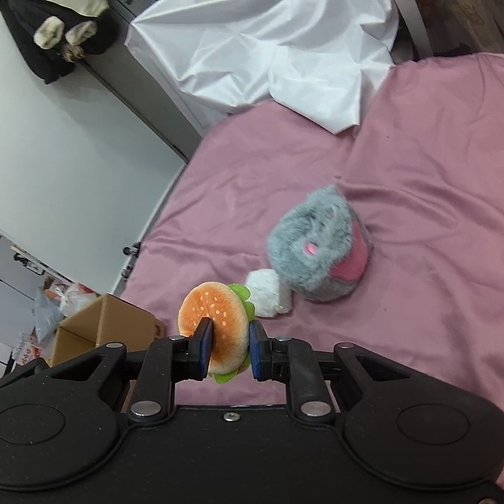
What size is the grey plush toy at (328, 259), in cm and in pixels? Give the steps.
True size ≈ 8.2 cm
Opposite edges: (291, 209), (352, 292)
Size in pixels = sqrt((352 - 291)^2 + (292 - 209)^2) = 103 px
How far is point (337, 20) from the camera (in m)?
0.385
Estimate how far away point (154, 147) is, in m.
1.490
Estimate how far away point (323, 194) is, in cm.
22.3
